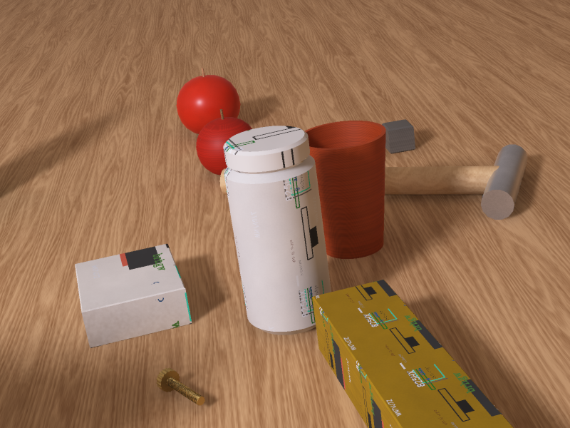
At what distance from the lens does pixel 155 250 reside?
0.743 metres

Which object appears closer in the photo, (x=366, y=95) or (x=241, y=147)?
(x=241, y=147)

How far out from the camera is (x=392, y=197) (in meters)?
0.859

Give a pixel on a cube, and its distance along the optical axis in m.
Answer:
(399, 136), 0.961 m

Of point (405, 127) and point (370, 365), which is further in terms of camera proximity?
point (405, 127)

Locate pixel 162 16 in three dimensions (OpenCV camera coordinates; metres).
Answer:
(-0.247, -0.397, 1.920)

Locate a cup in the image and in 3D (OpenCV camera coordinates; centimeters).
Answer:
[350,185], at (5.0, -2.1, 72.0)

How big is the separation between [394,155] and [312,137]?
0.221m

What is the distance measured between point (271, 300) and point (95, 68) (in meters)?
0.994

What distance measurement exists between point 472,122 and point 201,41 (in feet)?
2.372

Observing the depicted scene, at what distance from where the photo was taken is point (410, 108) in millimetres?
1105

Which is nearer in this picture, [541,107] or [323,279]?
[323,279]

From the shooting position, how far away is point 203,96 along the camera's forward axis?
3.511 ft

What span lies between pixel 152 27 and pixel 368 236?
3.857 feet

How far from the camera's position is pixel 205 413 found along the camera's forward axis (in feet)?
1.892

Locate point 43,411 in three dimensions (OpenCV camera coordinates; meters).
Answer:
(-0.152, 0.125, 0.602)

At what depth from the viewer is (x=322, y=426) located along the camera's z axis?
548mm

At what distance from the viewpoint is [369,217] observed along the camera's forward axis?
73.8cm

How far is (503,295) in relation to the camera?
0.664 metres
